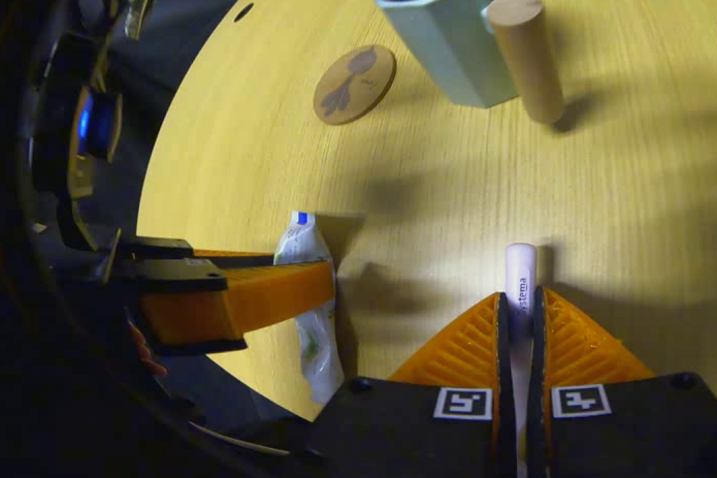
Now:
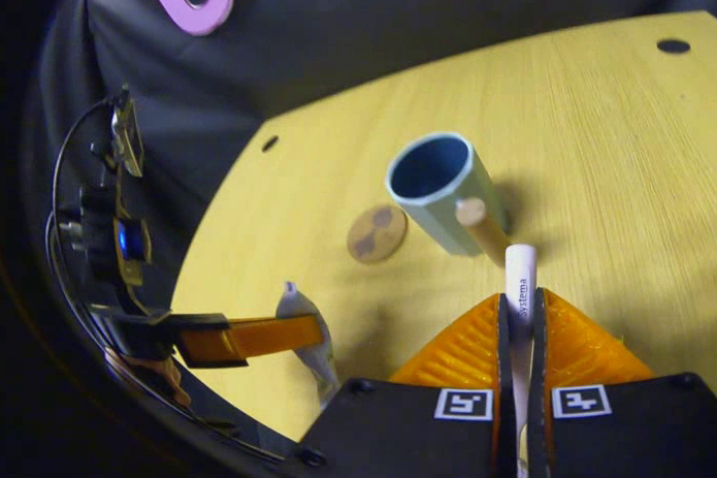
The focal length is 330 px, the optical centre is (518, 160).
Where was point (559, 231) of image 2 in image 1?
[612, 80]
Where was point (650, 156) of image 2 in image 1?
out of view
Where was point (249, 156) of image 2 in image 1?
[220, 30]
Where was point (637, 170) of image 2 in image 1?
[707, 24]
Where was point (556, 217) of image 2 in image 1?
[609, 60]
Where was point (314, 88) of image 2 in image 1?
out of view
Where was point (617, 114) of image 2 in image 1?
out of view
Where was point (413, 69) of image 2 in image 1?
out of view
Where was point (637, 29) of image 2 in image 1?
out of view
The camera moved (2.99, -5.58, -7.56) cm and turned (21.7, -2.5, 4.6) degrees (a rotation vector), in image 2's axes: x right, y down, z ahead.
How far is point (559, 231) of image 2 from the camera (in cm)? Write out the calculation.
Same point in image 1: (612, 80)
Lens distortion: too large to triangulate
Depth by eye: about 27.0 cm
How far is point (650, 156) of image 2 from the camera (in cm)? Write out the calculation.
Same point in image 1: out of view, so can't triangulate
Depth by eye: about 29.7 cm
